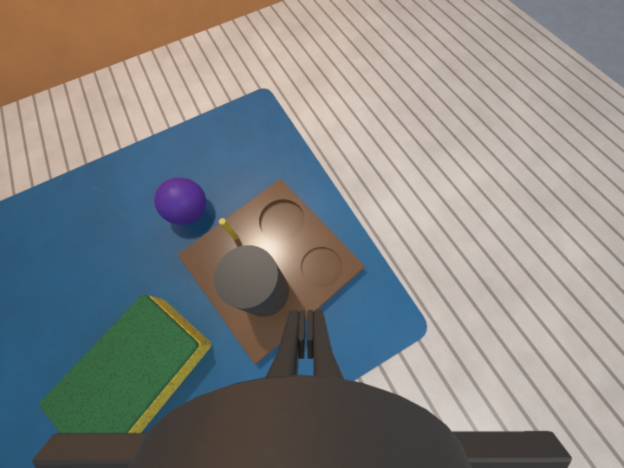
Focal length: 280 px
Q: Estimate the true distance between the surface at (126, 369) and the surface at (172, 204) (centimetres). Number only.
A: 13
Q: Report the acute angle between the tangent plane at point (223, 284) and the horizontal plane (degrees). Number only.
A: 0
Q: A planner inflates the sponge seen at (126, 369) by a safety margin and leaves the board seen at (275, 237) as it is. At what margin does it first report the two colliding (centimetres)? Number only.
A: 2
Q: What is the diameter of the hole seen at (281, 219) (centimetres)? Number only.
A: 4
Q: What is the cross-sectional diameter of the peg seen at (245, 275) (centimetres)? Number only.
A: 4
